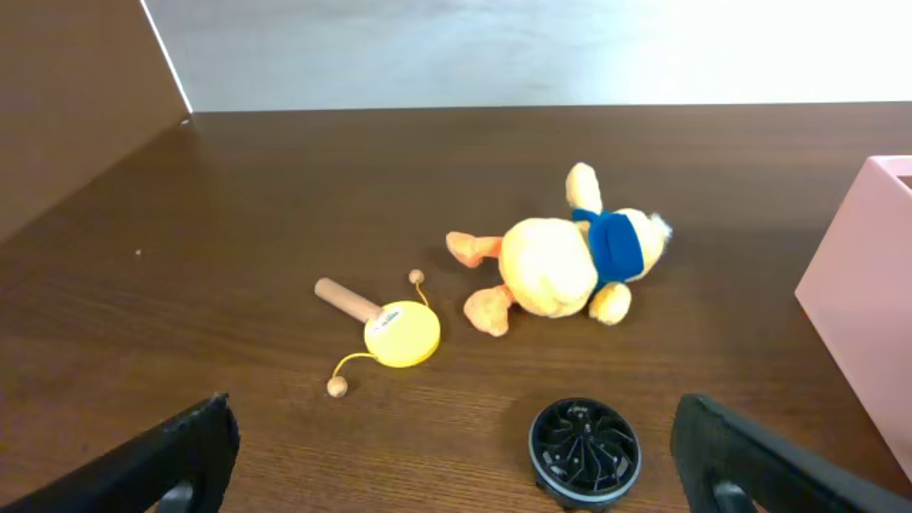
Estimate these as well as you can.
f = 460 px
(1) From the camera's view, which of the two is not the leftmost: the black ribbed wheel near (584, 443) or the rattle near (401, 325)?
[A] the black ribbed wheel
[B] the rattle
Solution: [A] the black ribbed wheel
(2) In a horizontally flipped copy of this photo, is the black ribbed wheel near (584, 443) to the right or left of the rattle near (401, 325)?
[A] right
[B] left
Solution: [B] left
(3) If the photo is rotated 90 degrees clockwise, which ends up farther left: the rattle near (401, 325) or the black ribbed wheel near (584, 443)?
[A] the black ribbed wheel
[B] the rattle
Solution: [A] the black ribbed wheel
